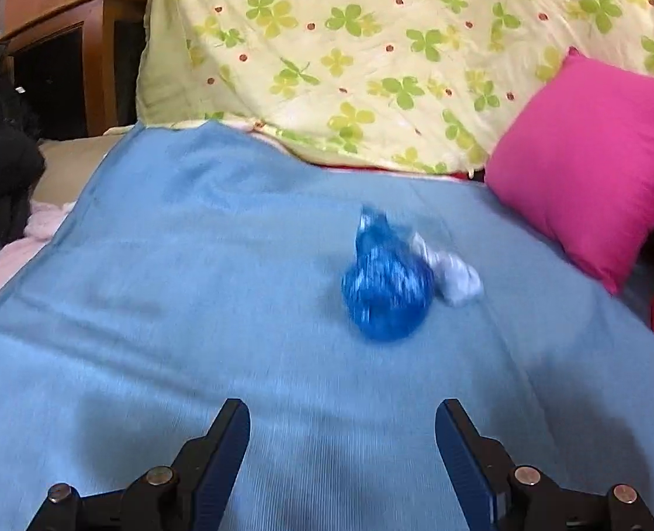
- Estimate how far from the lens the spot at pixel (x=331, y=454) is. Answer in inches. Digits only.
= 7
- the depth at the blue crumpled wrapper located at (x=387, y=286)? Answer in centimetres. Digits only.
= 24
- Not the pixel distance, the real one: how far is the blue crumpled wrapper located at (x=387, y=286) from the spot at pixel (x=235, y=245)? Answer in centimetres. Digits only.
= 20
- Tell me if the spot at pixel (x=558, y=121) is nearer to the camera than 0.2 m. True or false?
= false
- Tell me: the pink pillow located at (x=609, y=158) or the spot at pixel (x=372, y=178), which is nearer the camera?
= pink pillow located at (x=609, y=158)
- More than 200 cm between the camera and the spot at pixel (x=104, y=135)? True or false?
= false
